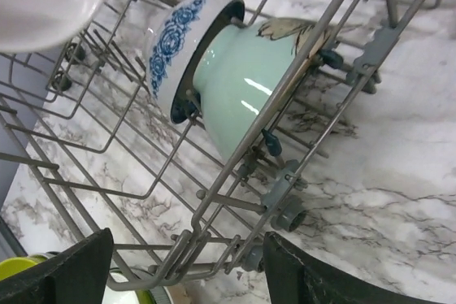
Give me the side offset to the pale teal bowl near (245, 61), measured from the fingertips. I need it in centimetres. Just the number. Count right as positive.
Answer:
3.6
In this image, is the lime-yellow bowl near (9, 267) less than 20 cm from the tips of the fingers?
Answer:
no
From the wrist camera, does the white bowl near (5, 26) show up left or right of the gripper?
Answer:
left
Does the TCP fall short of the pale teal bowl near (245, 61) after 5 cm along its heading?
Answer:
yes
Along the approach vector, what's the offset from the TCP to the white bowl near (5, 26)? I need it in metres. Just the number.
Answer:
0.091
